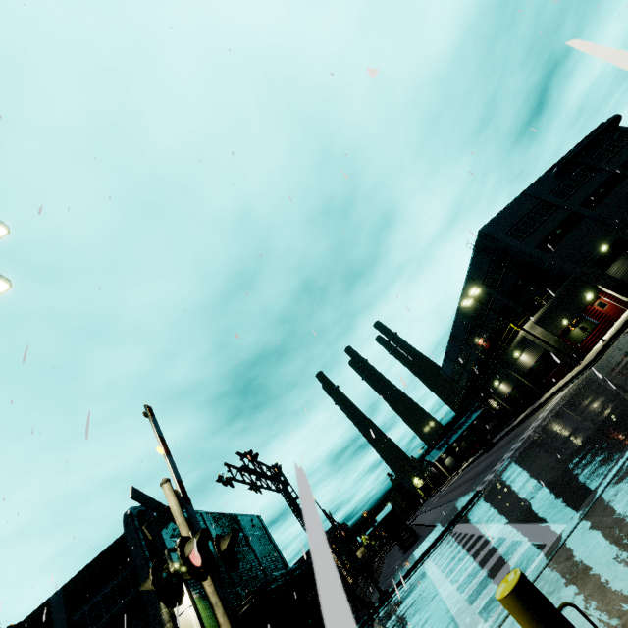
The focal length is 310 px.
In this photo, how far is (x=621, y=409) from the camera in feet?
28.7

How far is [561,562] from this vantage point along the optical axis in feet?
14.9

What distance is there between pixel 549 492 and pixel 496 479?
11.5 meters

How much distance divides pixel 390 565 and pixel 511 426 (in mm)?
20944

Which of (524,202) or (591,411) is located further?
(524,202)

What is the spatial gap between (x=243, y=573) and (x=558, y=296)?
4068 cm

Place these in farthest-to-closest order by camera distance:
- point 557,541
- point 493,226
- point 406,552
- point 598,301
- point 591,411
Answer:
point 493,226
point 406,552
point 598,301
point 591,411
point 557,541

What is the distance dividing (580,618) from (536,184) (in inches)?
1797

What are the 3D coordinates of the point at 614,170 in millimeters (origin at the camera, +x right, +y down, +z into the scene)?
(34391, -16438, 35906)

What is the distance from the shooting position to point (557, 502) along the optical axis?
24.2ft

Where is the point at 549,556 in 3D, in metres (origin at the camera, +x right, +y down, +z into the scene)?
(3.68, 3.78, 4.89)

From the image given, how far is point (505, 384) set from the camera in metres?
36.8

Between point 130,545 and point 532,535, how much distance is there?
90.3 feet

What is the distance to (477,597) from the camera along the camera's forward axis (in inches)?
279

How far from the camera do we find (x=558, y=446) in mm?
11492

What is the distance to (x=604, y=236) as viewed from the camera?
3173cm

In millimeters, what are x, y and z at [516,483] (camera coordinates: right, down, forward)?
(8228, 6873, 12750)

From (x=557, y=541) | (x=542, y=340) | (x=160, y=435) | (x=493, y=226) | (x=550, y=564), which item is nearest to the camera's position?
(x=550, y=564)

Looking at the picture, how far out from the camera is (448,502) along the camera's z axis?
28047mm

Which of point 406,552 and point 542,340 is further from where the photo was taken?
point 406,552

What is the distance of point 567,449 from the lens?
10195mm

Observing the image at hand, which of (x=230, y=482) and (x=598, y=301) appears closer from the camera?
(x=230, y=482)

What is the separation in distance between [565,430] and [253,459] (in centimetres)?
1402
